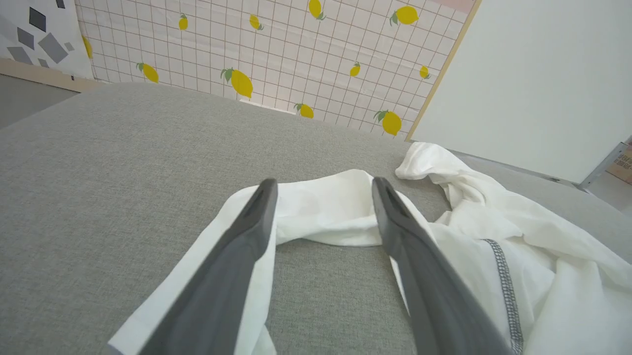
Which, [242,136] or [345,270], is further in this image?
[242,136]

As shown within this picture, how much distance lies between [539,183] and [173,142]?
2.048 ft

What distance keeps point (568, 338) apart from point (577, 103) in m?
1.376

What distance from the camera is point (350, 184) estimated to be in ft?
0.809

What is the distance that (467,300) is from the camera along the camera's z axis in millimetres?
54

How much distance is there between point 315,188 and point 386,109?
2.521 feet

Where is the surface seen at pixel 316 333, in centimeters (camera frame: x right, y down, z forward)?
(0.1, 10.9, 15.6)

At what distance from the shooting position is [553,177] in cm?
124.1

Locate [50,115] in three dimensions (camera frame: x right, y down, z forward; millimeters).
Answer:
(-326, -65, 280)

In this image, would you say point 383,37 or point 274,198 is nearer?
point 274,198

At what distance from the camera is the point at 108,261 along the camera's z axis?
0.526ft

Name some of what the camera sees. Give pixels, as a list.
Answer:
- white shirt (542, 257)

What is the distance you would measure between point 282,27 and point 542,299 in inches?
34.08

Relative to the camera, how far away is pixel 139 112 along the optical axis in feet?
1.027

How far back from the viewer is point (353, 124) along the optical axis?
37.63 inches

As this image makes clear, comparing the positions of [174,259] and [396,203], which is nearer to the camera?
[396,203]

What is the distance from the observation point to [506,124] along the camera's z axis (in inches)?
43.27

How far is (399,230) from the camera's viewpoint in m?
0.076
